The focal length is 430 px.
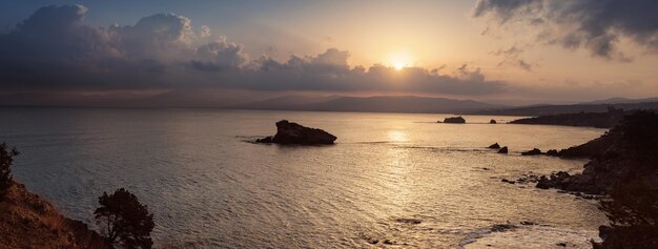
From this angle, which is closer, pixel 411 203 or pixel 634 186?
pixel 634 186

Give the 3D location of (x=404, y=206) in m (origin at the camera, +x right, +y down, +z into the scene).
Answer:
(9.04, 9.86, 52.03)

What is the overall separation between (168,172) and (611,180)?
67872mm

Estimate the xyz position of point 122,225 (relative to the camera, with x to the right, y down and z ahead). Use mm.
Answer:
(-14956, 7307, 31312)

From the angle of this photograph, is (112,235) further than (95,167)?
No

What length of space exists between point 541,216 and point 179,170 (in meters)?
58.0

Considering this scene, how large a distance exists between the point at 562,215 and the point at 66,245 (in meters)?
46.5

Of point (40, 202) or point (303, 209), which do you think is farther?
point (303, 209)

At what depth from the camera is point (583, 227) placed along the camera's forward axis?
42781 millimetres

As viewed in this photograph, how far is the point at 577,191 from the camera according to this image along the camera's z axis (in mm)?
60344

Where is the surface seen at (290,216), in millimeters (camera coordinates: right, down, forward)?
(-4073, 9819, 45906)

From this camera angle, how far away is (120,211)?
3120 cm

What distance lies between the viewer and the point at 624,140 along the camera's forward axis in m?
64.9

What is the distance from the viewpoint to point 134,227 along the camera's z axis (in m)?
31.2

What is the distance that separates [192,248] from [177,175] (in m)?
38.3

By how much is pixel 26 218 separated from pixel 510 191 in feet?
185

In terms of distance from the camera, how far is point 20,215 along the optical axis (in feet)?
94.0

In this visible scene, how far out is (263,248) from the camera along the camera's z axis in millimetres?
35656

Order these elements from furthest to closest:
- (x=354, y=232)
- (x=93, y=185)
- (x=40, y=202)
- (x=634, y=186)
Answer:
1. (x=93, y=185)
2. (x=354, y=232)
3. (x=40, y=202)
4. (x=634, y=186)

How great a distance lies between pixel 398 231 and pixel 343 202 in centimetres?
1355

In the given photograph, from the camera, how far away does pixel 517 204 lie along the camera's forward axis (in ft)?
173

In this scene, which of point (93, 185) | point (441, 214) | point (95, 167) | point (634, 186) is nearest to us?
point (634, 186)

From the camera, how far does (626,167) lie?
198ft
